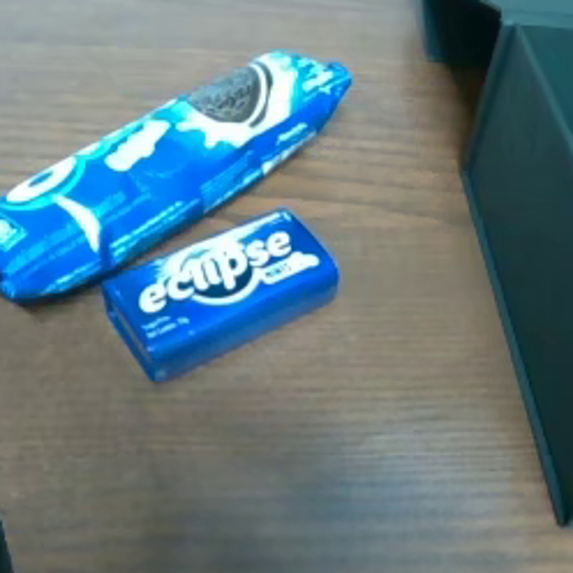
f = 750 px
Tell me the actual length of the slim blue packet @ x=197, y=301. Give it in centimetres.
7.8 cm
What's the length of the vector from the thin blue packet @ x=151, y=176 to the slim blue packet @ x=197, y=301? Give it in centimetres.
5.5 cm
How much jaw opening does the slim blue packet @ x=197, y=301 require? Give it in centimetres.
3.9 cm
